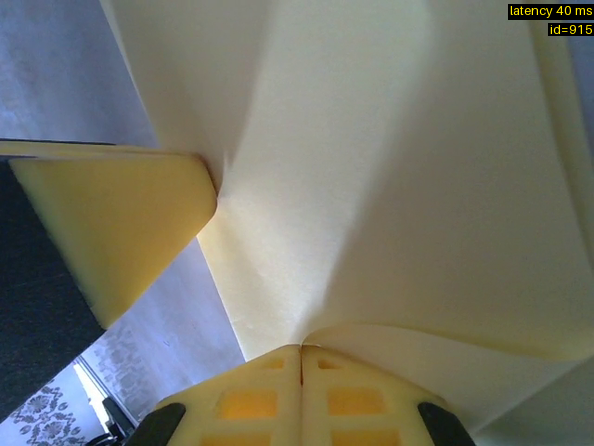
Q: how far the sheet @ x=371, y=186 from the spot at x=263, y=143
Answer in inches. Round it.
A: 1in
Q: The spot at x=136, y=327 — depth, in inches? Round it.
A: 9in
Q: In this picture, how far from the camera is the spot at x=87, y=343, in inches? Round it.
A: 3in
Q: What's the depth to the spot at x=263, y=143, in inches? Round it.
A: 3in
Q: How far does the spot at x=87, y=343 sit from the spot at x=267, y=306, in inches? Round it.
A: 2in
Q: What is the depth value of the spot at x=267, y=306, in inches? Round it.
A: 4in
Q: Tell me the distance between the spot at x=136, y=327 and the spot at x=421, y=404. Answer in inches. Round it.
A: 8in
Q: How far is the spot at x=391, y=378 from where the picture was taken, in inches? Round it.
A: 3in
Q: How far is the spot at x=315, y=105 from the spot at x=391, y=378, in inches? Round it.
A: 2in
